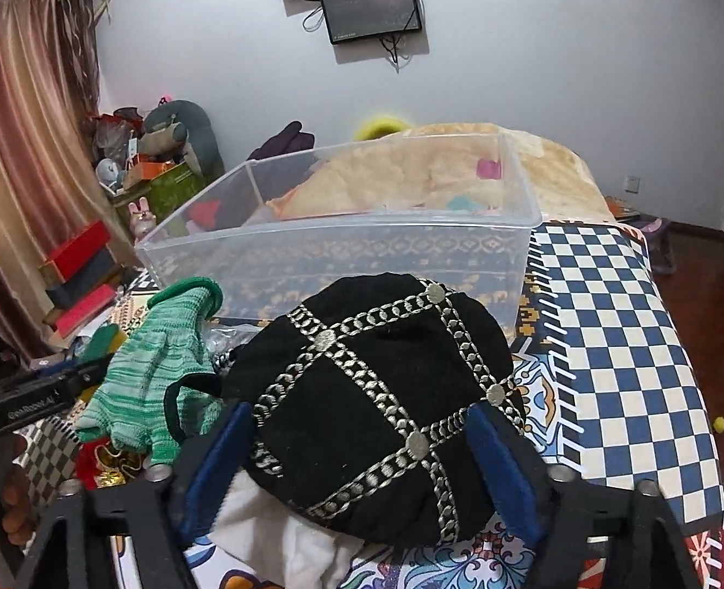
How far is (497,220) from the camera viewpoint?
0.426ft

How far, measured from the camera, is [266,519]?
107 millimetres

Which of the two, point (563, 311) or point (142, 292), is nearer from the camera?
point (563, 311)

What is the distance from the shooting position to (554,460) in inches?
4.56

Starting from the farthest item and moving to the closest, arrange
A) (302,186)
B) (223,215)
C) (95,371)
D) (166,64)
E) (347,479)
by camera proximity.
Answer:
(166,64), (302,186), (223,215), (95,371), (347,479)

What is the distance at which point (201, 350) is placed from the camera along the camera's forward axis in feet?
0.51

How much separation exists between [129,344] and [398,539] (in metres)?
0.16

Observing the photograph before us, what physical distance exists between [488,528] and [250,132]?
6.069ft

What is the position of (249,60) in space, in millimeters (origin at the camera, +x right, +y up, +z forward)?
(-543, 1174, 1306)

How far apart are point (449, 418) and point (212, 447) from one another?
74 mm

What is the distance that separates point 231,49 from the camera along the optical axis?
126.6 centimetres

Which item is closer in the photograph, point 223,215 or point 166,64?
point 223,215

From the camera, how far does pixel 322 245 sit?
0.17 meters

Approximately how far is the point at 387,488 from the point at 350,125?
162.9 cm

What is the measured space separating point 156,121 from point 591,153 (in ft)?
7.41

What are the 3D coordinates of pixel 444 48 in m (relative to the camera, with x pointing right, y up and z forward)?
(0.356, 1.073, 1.141)

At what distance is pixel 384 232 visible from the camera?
14.9 centimetres

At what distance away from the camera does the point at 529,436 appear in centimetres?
12.8

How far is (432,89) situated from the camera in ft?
4.20

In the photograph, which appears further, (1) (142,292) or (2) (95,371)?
(1) (142,292)

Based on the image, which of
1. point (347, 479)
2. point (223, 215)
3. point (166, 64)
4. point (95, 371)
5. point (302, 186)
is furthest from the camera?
point (166, 64)

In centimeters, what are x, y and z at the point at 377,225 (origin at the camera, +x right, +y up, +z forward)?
(0.7, 3.1, 14.8)

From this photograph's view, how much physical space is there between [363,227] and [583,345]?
135mm
